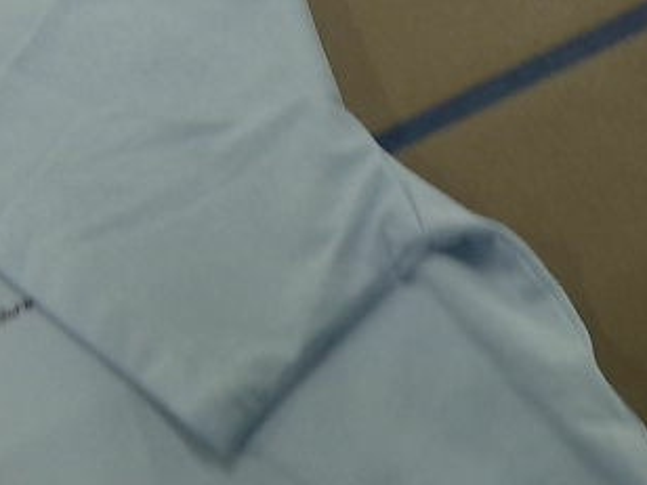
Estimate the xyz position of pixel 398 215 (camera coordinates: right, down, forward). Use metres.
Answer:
(0.025, -0.009, 0.321)

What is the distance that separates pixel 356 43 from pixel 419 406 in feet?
0.456

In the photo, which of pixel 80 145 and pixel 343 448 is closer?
pixel 343 448

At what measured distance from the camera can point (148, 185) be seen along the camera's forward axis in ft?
1.186

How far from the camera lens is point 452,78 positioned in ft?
1.113

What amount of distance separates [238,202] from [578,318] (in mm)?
126

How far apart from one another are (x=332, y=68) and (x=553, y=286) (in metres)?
0.120

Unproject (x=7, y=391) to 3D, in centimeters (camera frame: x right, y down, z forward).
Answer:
(-10.9, 5.2, 34.8)

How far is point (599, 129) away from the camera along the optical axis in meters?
0.314

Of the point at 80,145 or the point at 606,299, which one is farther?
the point at 80,145

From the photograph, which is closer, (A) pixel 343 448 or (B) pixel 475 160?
(A) pixel 343 448

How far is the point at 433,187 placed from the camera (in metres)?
0.326

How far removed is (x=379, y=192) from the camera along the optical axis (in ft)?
1.063

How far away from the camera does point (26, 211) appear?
374 millimetres

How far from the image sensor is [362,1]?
1.196ft

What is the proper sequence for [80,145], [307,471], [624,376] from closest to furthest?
[624,376] → [307,471] → [80,145]

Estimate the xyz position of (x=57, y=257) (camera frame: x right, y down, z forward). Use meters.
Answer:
(-0.095, 0.005, 0.362)

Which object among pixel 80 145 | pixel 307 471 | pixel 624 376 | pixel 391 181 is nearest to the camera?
pixel 624 376

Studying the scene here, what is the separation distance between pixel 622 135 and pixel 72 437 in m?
0.208

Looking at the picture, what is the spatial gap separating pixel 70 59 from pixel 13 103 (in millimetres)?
28

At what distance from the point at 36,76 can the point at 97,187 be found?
0.062m

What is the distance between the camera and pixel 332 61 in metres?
0.359

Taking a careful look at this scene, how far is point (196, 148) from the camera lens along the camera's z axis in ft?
1.180
